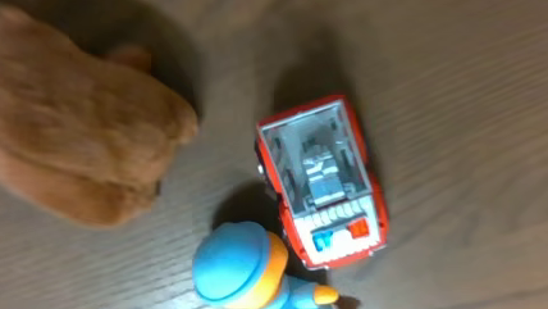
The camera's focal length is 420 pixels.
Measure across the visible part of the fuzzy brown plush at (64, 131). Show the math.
True span: about 7.4 cm
Edges: (41, 205), (89, 55)
Apparent span = sqrt((89 - 41)^2 + (205 - 55)^2) = 157 px
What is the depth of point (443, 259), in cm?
28.4
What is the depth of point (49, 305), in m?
0.278
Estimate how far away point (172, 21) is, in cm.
23.8
